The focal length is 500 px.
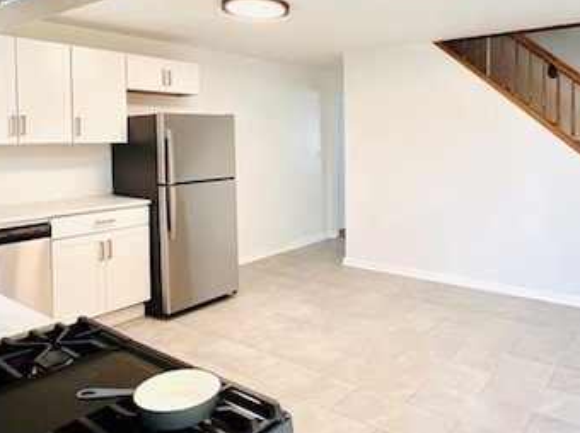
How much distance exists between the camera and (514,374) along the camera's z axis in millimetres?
2888

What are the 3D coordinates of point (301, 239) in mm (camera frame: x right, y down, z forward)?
(168, 283, 6349)

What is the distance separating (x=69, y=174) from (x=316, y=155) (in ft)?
10.4

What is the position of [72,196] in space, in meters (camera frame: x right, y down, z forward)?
(-1.73, -0.17, 4.20)

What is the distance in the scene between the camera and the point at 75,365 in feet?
4.10

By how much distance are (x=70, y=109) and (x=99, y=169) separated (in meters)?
0.71

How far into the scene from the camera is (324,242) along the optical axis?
6.53 meters

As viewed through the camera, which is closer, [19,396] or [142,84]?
[19,396]

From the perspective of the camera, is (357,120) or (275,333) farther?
(357,120)

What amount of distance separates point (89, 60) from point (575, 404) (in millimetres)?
3895

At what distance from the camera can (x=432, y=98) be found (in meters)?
4.62

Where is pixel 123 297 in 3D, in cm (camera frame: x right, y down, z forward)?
(-122, 60, 390)

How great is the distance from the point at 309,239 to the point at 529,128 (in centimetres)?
316

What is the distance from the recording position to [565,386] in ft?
8.94

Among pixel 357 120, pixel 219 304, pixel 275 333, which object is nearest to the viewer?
pixel 275 333

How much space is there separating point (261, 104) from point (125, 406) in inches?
194

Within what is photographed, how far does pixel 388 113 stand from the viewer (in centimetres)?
494

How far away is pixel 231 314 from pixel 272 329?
488mm

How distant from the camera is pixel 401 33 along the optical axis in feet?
13.8

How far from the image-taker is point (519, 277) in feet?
14.1

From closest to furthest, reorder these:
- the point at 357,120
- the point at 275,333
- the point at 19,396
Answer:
the point at 19,396, the point at 275,333, the point at 357,120

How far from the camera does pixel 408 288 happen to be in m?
4.59
